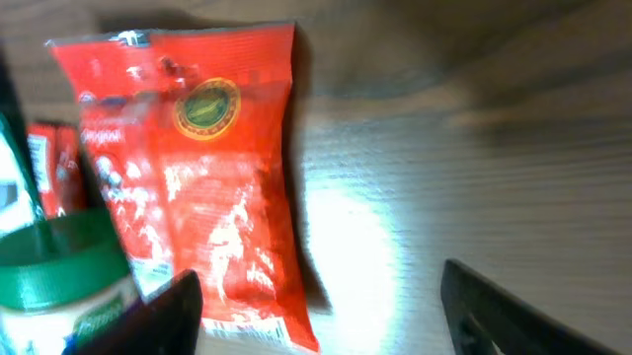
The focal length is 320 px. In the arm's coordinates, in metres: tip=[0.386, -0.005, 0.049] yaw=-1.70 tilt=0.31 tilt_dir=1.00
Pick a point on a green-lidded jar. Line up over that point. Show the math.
Green-lidded jar: at (69, 292)
Spot straight below the gripper: (350, 211)
Offset right in the image ≈ -0.124 m
Offset up in the image ≈ -0.037 m
Image right, in the arm's axes = (cos(yaw), sin(yaw)) = (cos(-1.70), sin(-1.70)) = (-0.129, -0.992)
Image up, in the arm's axes = (-sin(yaw), cos(yaw)) = (0.992, -0.129)
Move = offset right · image right + offset up · image up = -0.124 · (-0.129, -0.992) + (-0.037) · (0.992, -0.129) = (-0.021, 0.128) m
Target = tip + move = (0.386, -0.005) + (-0.021, 0.128) = (0.365, 0.123) m
Distance to move = √((-0.021)² + 0.128²) = 0.130 m
Lined up before the move (within 0.02 m)? 0.130 ≥ 0.02, so no
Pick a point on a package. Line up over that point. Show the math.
Package: at (53, 139)
Spot straight below the gripper: (350, 211)
Offset right in the image ≈ -0.180 m
Offset up in the image ≈ 0.025 m
Image right, in the arm's axes = (cos(yaw), sin(yaw)) = (cos(-1.70), sin(-1.70)) = (-0.129, -0.992)
Image up, in the arm's axes = (-sin(yaw), cos(yaw)) = (0.992, -0.129)
Move = offset right · image right + offset up · image up = -0.180 · (-0.129, -0.992) + 0.025 · (0.992, -0.129) = (0.048, 0.175) m
Target = tip + move = (0.386, -0.005) + (0.048, 0.175) = (0.434, 0.170) m
Distance to move = √(0.048² + 0.175²) = 0.181 m
Lined up before the move (within 0.02 m)? 0.181 ≥ 0.02, so no
